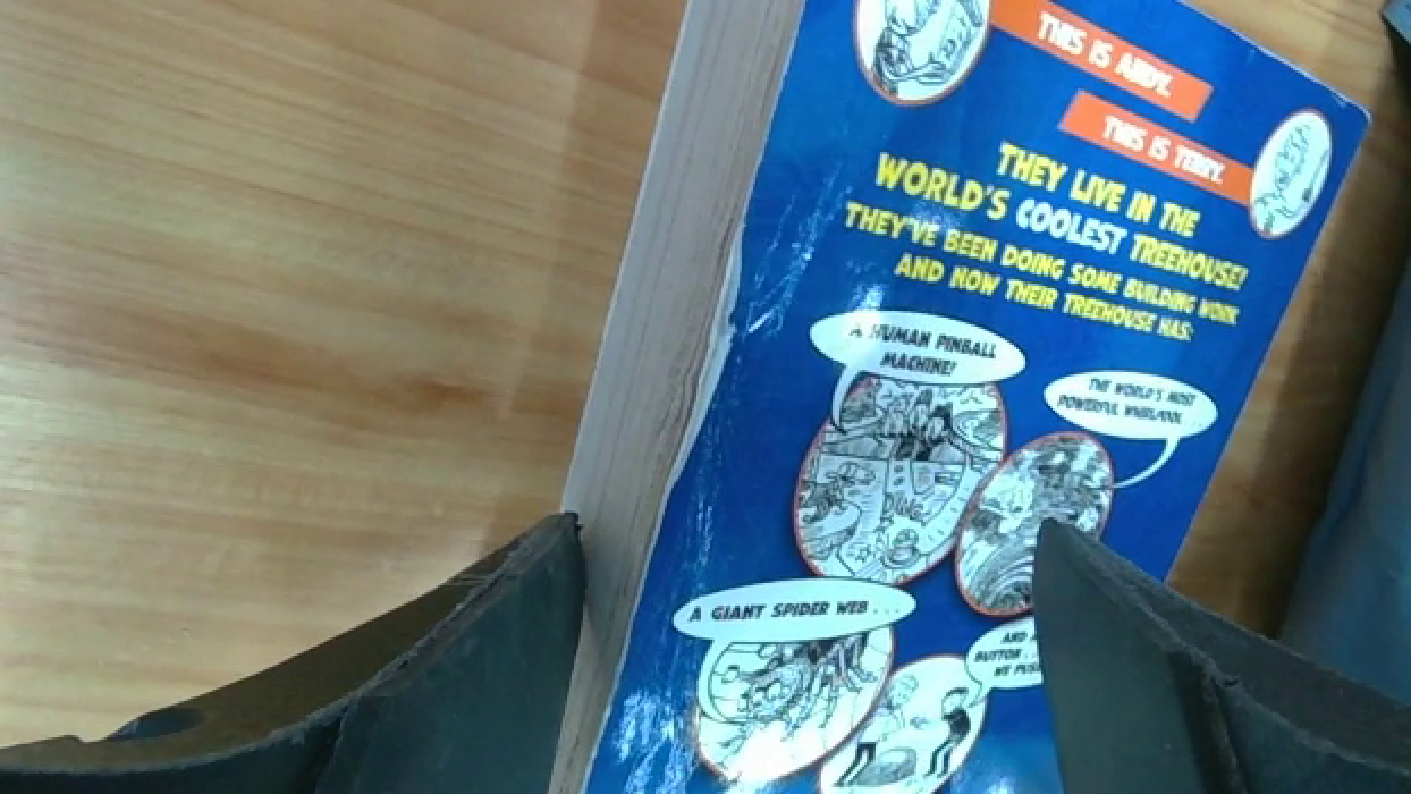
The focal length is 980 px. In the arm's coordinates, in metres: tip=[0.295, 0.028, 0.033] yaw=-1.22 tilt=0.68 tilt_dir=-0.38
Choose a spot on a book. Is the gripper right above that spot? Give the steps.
Book: pixel (903, 438)
Spot straight below the gripper: (807, 537)
Gap right in the image ≈ 0.017 m
Gap up in the image ≈ 0.013 m
Image right, in the arm's axes = (cos(yaw), sin(yaw)) = (cos(-1.22), sin(-1.22)) = (0.344, -0.939)
Image up, in the arm's axes = (-sin(yaw), cos(yaw)) = (0.939, 0.344)
Move = gap right * image right + gap up * image up = 0.017 * (0.344, -0.939) + 0.013 * (0.939, 0.344) = (0.018, -0.011) m
New position = tip + move = (0.295, 0.028) + (0.018, -0.011) = (0.313, 0.017) m
Length of the move = sqrt(0.018^2 + (-0.011)^2) = 0.021 m
Lined up (within 0.02 m)? 0.021 >= 0.02, so no
